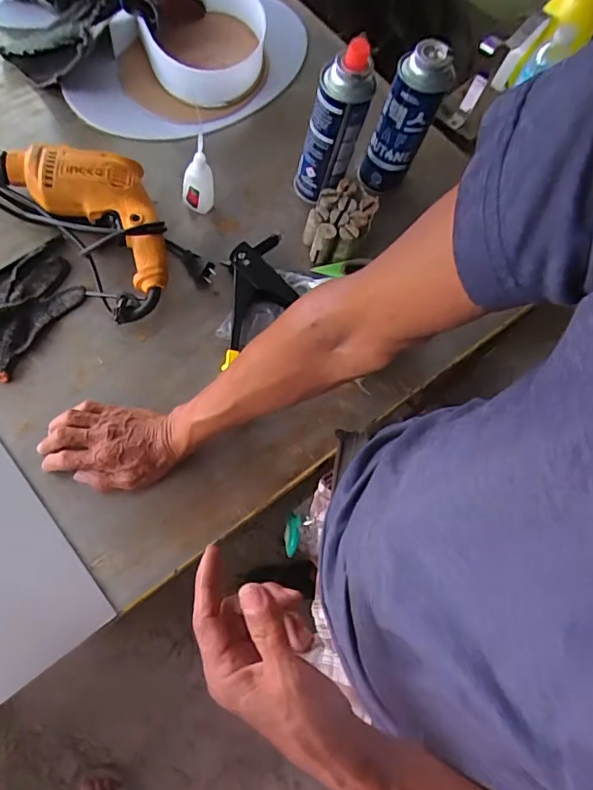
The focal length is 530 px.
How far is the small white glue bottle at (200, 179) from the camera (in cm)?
70.5
